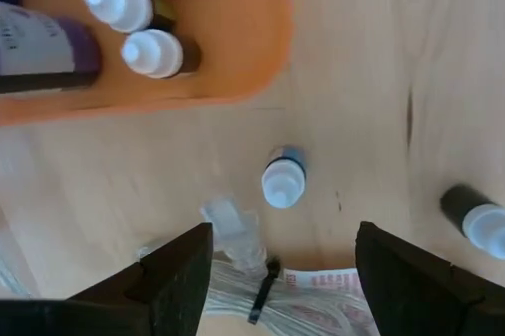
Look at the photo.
Question: To narrow the gap between the dark bottle at x=486, y=222 and the white cap at x=284, y=182 by nudging only the white cap at x=284, y=182, which side of the white cap at x=284, y=182 do you touch, right or left, in the camera's view? Return JSON.
Answer: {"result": "left"}

Question: If the aim is to nudge the white cap at x=284, y=182 so it ends up further from the dark bottle at x=486, y=222, should the gripper contact the white cap at x=284, y=182 on its left or right side from the camera's perspective? Return JSON.
Answer: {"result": "right"}

